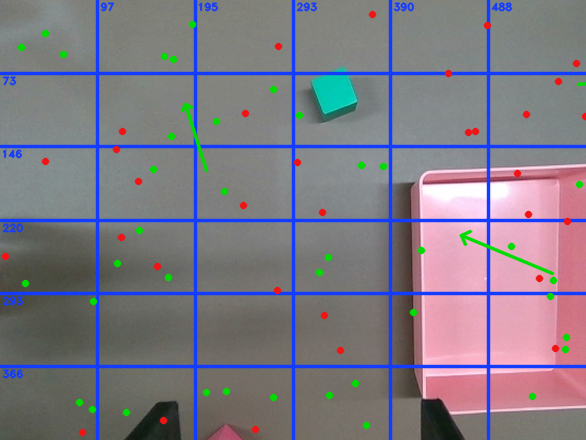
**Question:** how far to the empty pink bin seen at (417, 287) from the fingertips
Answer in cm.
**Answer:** 44.3 cm

